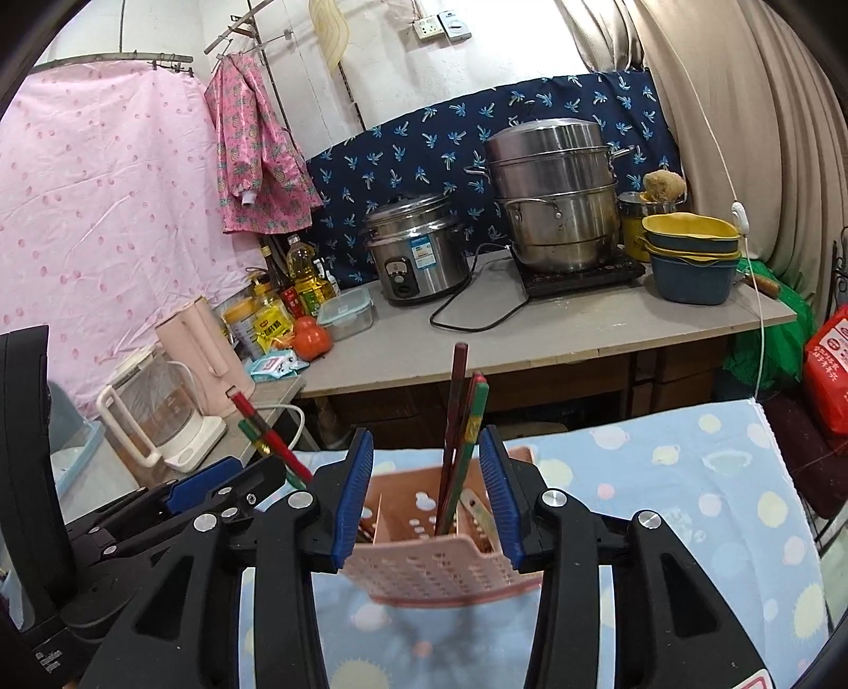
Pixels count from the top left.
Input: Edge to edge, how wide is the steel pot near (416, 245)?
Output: 23.5 centimetres
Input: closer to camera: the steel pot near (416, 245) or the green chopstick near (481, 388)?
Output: The green chopstick
